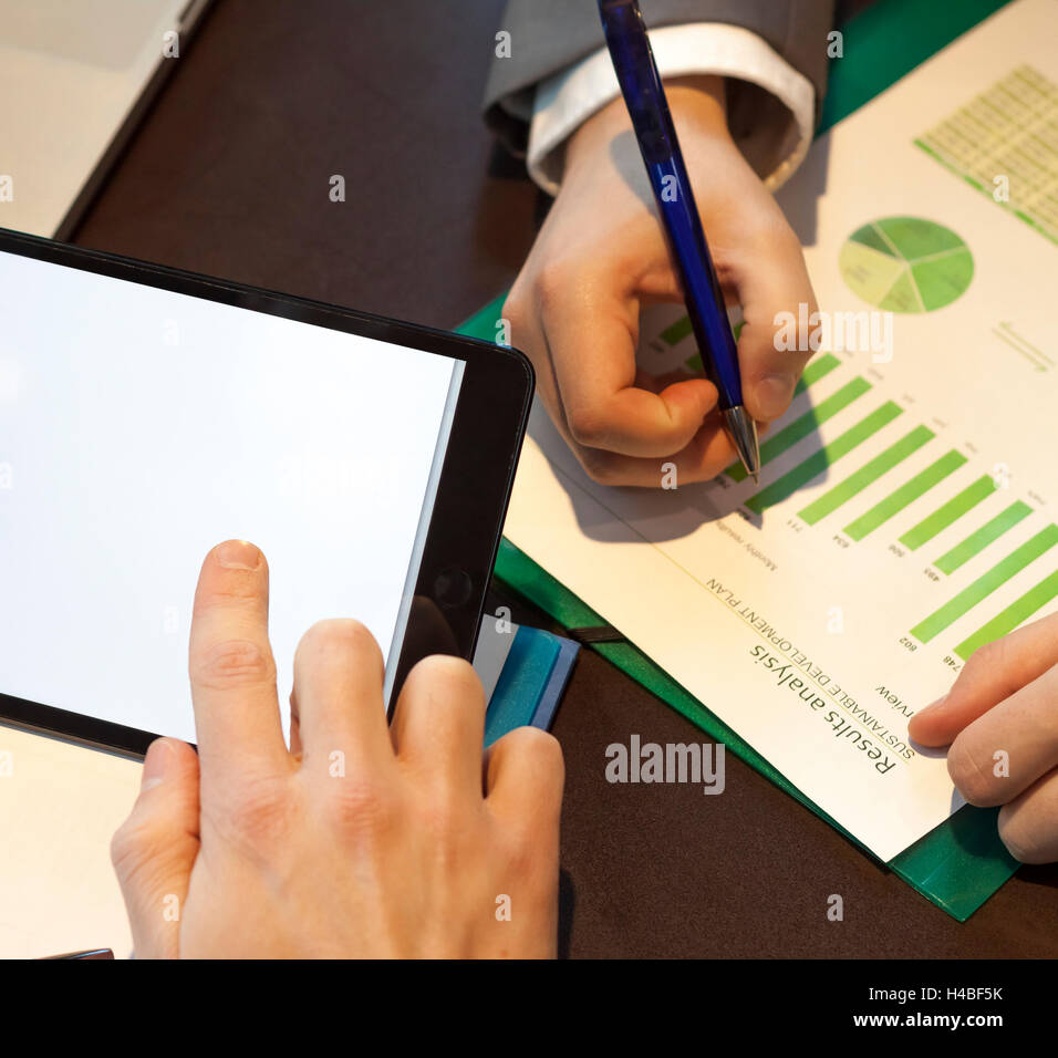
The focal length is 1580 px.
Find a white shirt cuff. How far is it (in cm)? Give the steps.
Location: (687, 59)
Endpoints: (535, 105), (811, 91)
Size in pixels = √((811 − 535)² + (105 − 91)²) = 276 px
True size ≈ 9.1 cm
Distance = focal length × true size / size in pixels = 1580 × 9.1 / 276 = 52.1 cm
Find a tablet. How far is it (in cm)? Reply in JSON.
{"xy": [124, 475], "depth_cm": 44.9}
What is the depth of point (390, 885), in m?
0.372
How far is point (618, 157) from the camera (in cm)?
50.0
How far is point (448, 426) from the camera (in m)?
0.438
